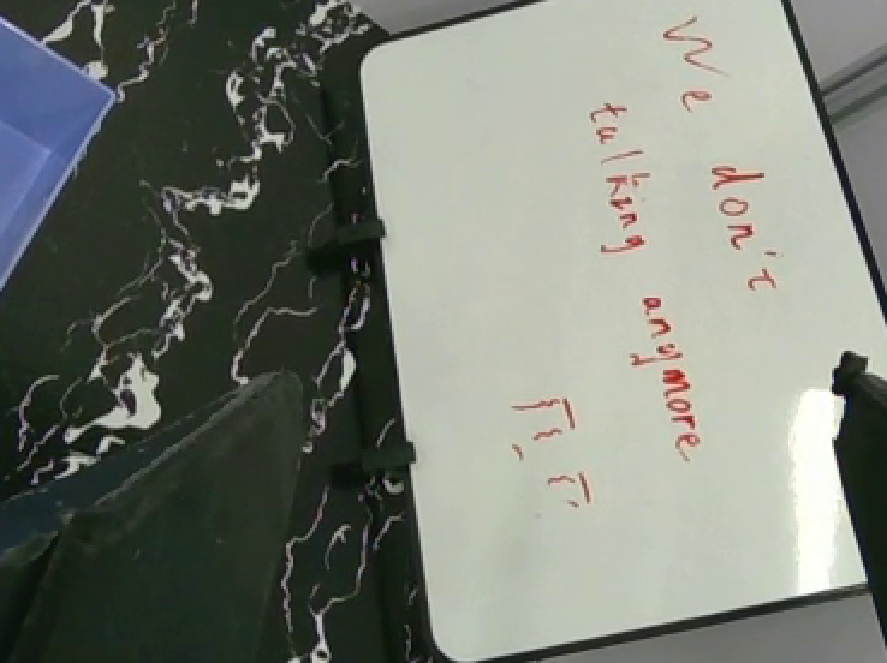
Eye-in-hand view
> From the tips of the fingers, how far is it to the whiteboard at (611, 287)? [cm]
42.6
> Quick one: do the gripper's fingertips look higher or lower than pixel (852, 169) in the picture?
lower
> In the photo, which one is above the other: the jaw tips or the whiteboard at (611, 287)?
the whiteboard at (611, 287)
